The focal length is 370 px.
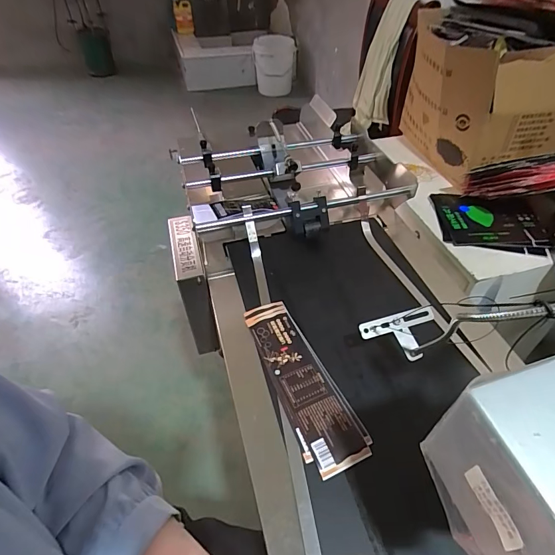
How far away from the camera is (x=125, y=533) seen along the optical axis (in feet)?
1.012

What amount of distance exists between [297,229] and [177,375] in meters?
0.788

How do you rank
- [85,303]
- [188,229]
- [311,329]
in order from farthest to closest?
[85,303] > [188,229] > [311,329]

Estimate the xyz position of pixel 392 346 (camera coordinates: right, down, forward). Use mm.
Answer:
(160, 96, 516)

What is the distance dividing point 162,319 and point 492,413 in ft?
4.229

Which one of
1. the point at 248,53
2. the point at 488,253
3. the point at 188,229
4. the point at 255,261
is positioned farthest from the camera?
the point at 248,53

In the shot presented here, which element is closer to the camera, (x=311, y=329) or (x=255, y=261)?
(x=311, y=329)

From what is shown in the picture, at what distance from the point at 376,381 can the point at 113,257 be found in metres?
1.374

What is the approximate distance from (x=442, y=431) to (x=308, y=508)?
22.7 centimetres

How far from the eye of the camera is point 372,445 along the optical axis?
0.435 m

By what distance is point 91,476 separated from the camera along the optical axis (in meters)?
0.336

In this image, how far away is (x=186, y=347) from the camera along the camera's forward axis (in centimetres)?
129.2

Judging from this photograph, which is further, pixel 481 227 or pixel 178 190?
pixel 178 190

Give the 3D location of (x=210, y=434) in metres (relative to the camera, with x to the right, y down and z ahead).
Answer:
(-0.196, 0.465, 1.108)

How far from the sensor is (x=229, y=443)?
1.081 m

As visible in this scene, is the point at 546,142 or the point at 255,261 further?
the point at 546,142

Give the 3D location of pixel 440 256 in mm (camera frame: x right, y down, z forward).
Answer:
(362, -46, 819)

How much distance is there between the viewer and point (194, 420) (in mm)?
1136

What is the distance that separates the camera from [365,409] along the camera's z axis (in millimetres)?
468

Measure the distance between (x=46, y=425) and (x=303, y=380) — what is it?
282 mm

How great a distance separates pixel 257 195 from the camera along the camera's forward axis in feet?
2.747

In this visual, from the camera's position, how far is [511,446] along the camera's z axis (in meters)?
0.184

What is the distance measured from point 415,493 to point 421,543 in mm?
46
